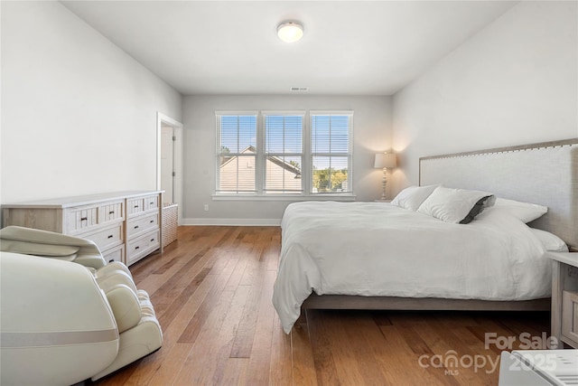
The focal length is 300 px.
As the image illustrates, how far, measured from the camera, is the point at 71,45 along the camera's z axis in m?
2.88

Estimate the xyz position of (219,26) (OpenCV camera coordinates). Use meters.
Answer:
(-0.72, -1.74, 3.13)

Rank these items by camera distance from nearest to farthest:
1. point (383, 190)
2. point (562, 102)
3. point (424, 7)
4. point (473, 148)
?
point (562, 102) < point (424, 7) < point (473, 148) < point (383, 190)

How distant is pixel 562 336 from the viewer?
1695 millimetres

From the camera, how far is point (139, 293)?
200 cm

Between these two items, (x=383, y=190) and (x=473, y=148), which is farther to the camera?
(x=383, y=190)

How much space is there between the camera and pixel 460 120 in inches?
140

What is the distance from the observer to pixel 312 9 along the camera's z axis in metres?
2.80

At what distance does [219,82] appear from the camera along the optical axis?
16.4 ft

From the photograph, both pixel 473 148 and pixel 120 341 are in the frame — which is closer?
pixel 120 341

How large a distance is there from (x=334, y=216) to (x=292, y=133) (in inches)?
138

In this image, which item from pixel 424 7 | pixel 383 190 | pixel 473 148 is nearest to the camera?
pixel 424 7

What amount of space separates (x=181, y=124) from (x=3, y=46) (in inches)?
140

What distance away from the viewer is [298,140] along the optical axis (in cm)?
587

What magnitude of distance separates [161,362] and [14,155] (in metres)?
1.95

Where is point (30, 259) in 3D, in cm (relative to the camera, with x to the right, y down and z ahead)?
(-111, 29, 129)

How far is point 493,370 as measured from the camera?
1.57 metres

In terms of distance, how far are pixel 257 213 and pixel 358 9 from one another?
3978mm

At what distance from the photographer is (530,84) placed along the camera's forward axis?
254 centimetres

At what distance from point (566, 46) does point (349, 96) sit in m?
3.73

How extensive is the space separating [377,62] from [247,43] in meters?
1.79

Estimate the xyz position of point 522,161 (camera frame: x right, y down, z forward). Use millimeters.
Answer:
(1940, -263, 2488)

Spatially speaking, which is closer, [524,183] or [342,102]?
[524,183]
